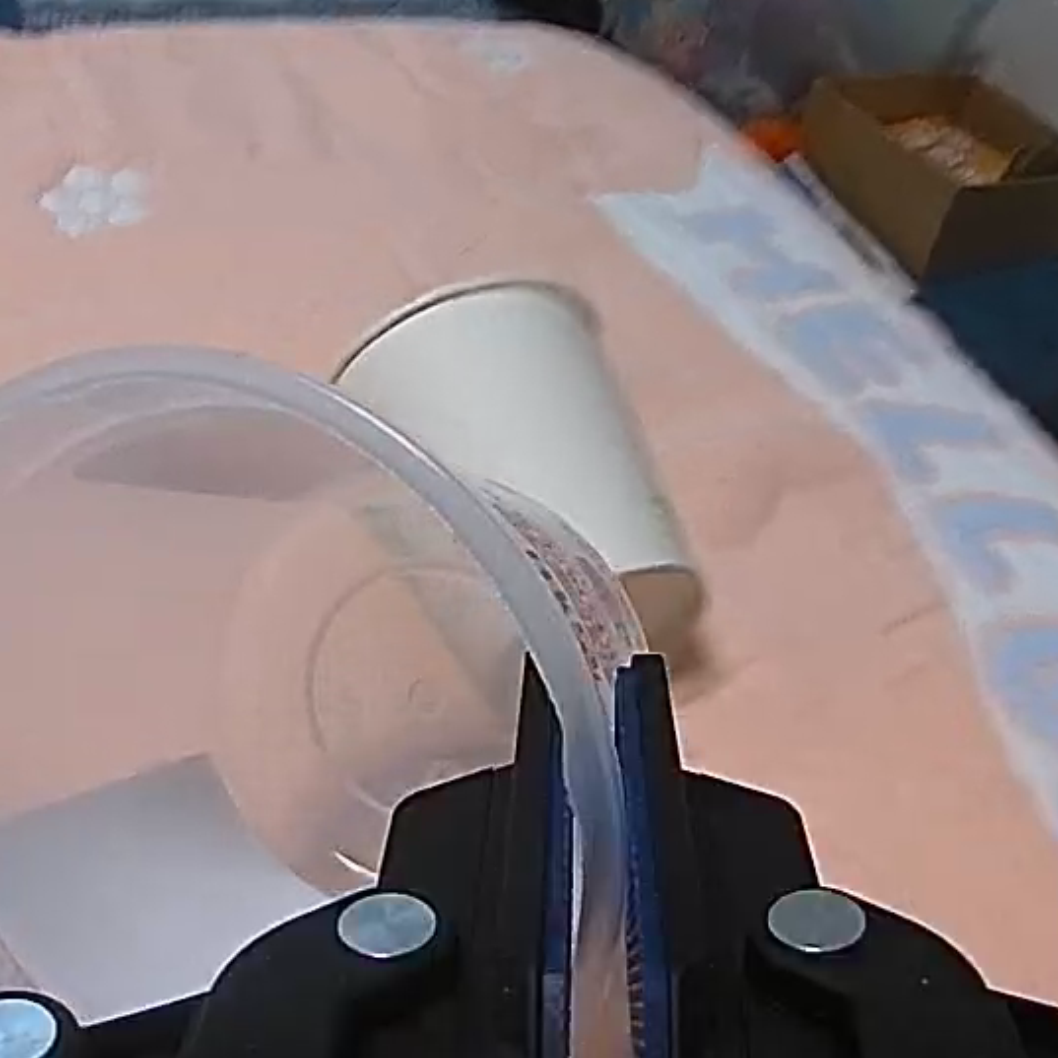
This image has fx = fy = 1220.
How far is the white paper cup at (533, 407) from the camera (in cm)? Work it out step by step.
Actual size ≈ 8.5 cm
Opposite edges: (414, 303), (687, 542)
Size in the image = √((687 - 414)² + (542 - 303)²) = 363 px
Depth = focal length × actual size / size in the image = 1220 × 8.5 / 363 = 28.6 cm
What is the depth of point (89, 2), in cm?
127.5
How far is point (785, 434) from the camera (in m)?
0.37
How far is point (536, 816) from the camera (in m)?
0.09
